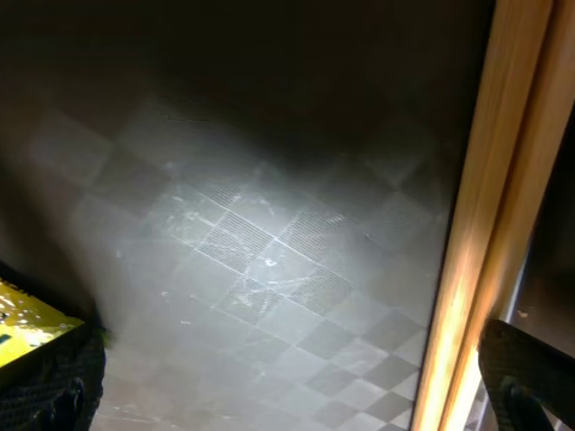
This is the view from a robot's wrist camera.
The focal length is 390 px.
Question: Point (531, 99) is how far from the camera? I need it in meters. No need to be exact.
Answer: about 0.08 m

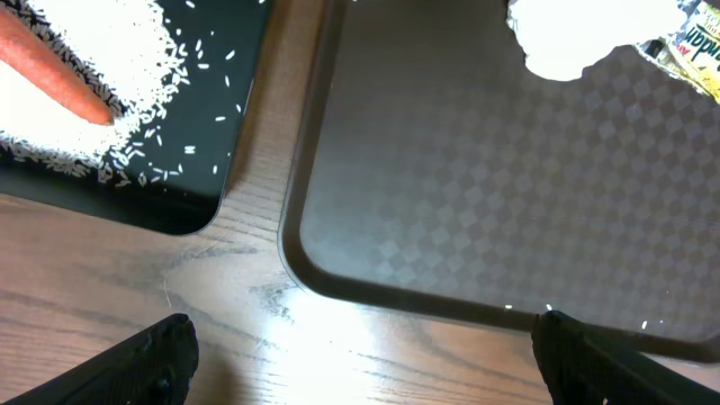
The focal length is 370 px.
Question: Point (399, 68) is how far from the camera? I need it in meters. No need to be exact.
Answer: about 0.25 m

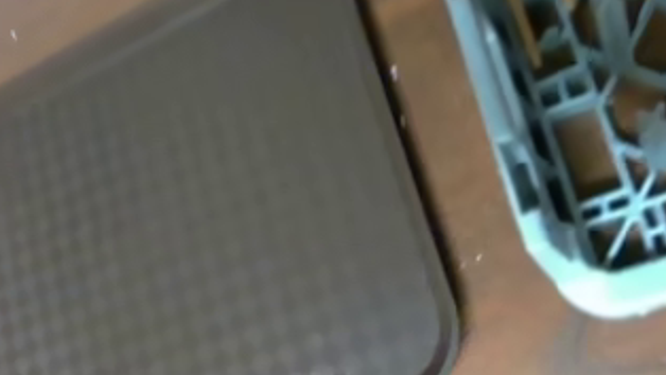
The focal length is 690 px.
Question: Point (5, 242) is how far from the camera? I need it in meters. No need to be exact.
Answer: about 0.51 m

